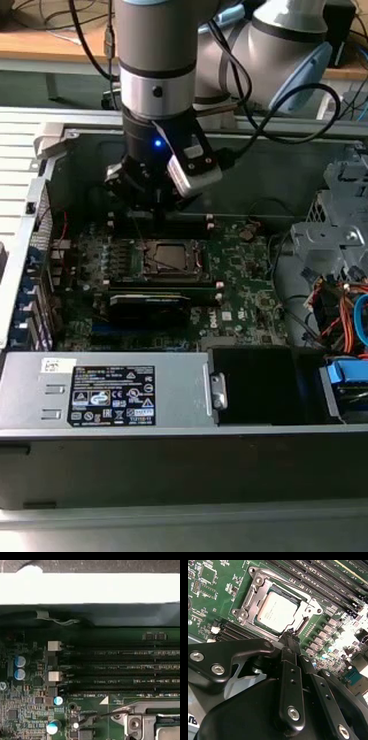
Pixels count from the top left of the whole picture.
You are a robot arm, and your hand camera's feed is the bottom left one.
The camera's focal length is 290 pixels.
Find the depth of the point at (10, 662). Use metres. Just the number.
0.225
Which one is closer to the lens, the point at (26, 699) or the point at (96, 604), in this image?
point at (96, 604)
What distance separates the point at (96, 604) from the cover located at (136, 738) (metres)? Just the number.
0.161
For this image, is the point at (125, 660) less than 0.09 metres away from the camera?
No.
